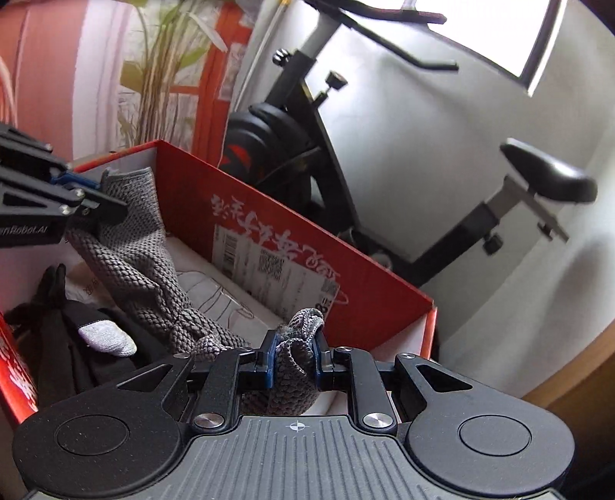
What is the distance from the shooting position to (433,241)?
2.824 feet

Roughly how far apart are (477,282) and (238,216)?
0.895m

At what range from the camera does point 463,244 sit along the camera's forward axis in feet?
1.842

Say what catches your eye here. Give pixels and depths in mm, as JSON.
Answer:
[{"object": "box", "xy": [307, 269], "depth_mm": 234}, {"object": "cloth", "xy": [142, 269], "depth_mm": 188}]

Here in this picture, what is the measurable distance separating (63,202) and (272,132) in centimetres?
65.2

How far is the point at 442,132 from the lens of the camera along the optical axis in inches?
27.89

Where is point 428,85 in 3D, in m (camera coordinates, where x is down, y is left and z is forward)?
(-0.551, -0.398, 0.664)

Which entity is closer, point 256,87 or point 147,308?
point 147,308

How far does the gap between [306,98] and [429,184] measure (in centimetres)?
45.4

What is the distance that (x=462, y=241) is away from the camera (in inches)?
22.10

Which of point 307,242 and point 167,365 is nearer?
point 167,365

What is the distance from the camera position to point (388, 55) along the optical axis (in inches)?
26.83

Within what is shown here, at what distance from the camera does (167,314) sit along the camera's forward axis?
0.179 m

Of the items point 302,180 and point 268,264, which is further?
point 302,180

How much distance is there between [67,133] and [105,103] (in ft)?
0.287

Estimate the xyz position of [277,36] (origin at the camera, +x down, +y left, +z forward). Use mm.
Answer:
(-844, 67, 789)

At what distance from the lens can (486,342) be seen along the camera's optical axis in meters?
0.653

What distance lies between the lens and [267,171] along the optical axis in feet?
2.483
